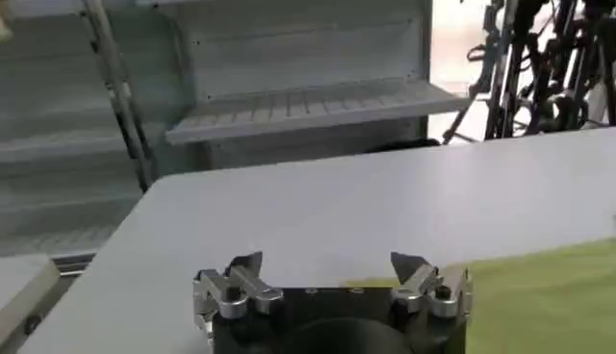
Which has more distance from the camera: the point at <458, 203> or the point at <59, 50>?
A. the point at <59, 50>
B. the point at <458, 203>

A.

Can you tell if the point at <430, 179> is more than 80 cm away from the camera?
A. Yes
B. No

B.

Check which of the point at <229, 155> and the point at <450, 91> is farther from the camera.
A. the point at <229, 155>
B. the point at <450, 91>

A.

Roughly how far is the point at <430, 179> from the point at <464, 64> in the actual scene?
A. 52.8 cm
B. 236.9 cm
C. 111.9 cm
D. 25.0 cm

C.

Judging from the image, how far is the point at <458, 203> from the point at <450, 91>?
A. 168.2 cm
B. 352.2 cm
C. 80.4 cm

C.

Find the depth of the point at <464, 64>.
A. 301.9 cm
B. 129.3 cm
C. 84.6 cm
D. 197.6 cm

B.

